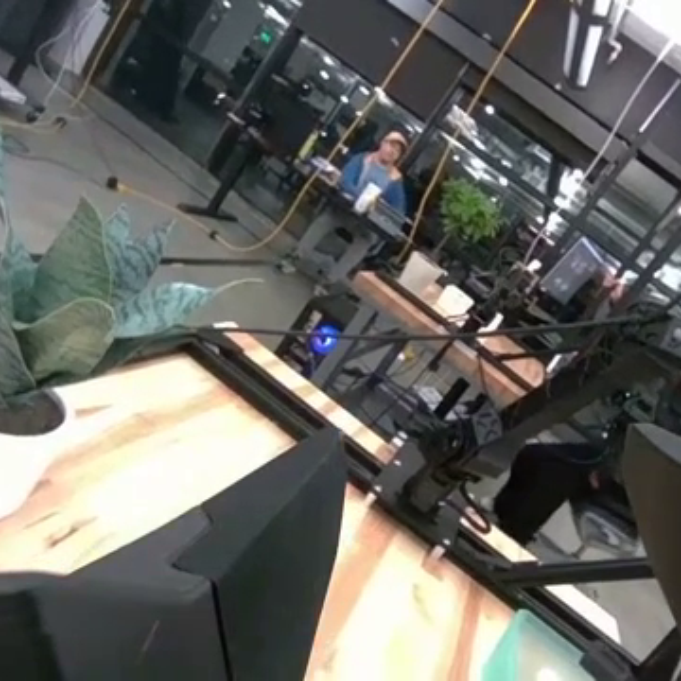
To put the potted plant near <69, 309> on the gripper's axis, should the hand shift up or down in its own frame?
down
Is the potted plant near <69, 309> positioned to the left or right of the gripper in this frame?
left
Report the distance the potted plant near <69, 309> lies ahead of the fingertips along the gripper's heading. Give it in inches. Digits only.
8.9
